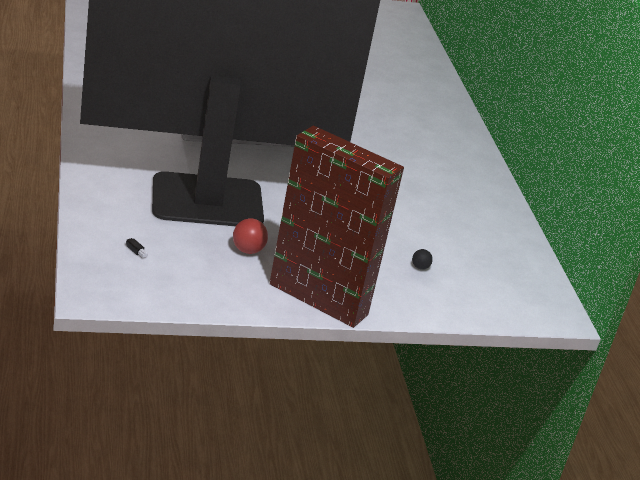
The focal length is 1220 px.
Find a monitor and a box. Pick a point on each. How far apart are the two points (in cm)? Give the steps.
Monitor: pixel (224, 84), depth ≈ 226.8 cm
Box: pixel (334, 224), depth ≈ 210.5 cm
Difference in the image plane ≈ 33.1 cm
Depth difference = 226.8 - 210.5 = 16.3 cm
Distance = √(difference in the image plane² + depth difference²) = √(33.1² + 16.3²) = 36.9 cm
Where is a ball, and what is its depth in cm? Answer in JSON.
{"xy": [422, 259], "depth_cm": 234.5}
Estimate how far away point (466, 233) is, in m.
2.511
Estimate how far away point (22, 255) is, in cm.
364.5
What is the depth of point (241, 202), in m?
2.443
